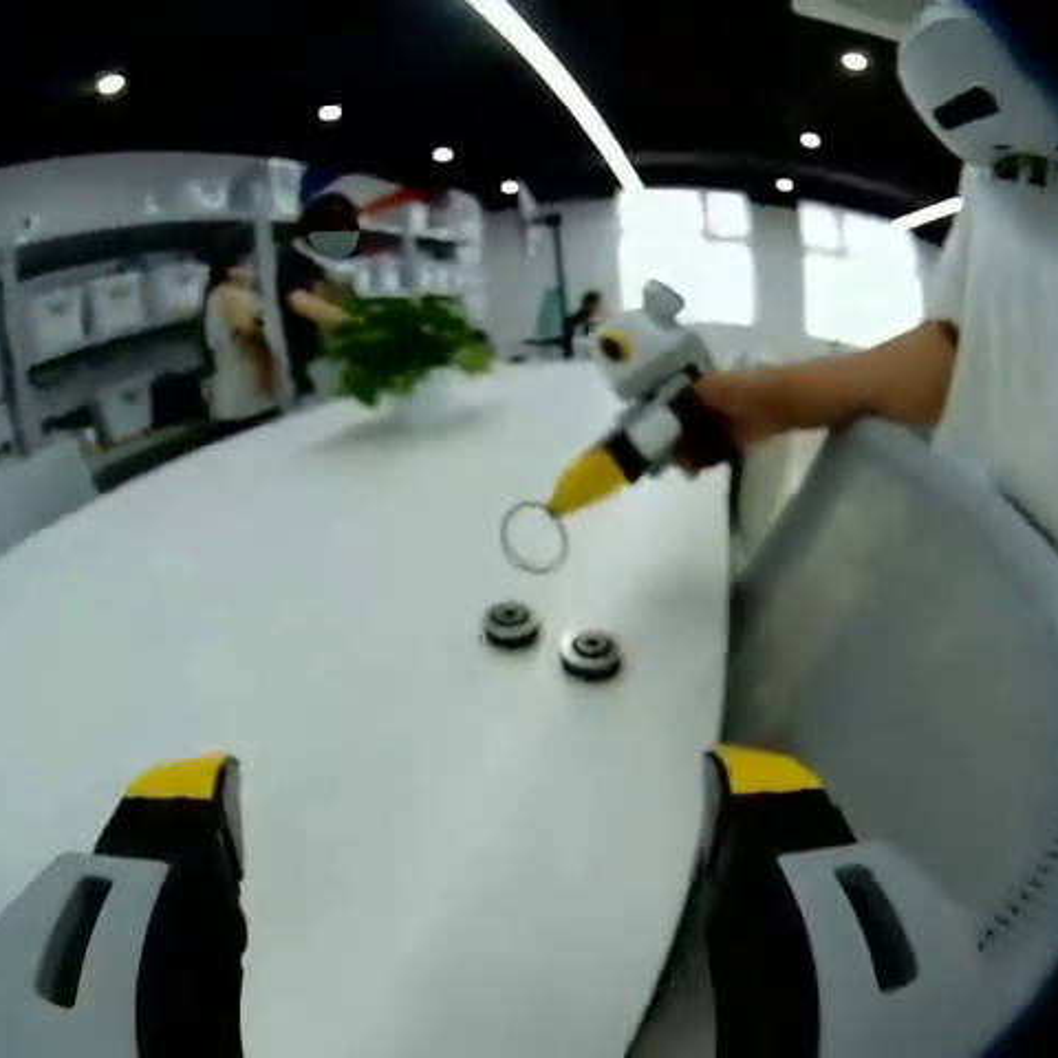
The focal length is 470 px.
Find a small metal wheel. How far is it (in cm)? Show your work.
Position in the image: (508, 627)
Edges: (483, 624), (538, 624)
Apparent span = 538 - 483 = 55 px
True span ≈ 4.0 cm
Distance = focal length * true span / apparent span = 470 * 4.0 / 55 = 34.2 cm
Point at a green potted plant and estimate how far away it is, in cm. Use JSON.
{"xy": [391, 342], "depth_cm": 82.5}
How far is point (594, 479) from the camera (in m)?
0.276
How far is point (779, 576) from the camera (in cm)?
32.4
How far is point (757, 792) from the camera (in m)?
0.074
